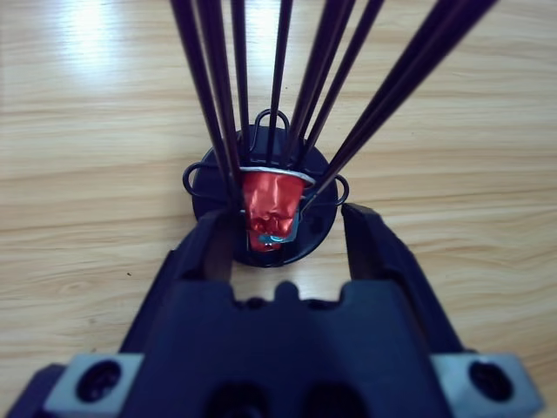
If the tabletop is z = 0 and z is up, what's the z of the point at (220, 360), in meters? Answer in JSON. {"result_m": 0.145}
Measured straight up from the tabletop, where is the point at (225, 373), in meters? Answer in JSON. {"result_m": 0.147}
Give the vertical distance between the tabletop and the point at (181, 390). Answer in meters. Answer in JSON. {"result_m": 0.148}
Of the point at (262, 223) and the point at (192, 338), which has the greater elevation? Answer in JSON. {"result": "point at (192, 338)"}
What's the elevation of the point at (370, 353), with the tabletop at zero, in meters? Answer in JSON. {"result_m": 0.148}
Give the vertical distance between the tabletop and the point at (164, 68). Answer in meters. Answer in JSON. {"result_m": 0.000}
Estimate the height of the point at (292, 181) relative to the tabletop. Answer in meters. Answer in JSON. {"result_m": 0.101}
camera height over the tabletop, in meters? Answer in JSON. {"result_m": 0.195}
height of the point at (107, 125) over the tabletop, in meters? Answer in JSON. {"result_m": 0.000}
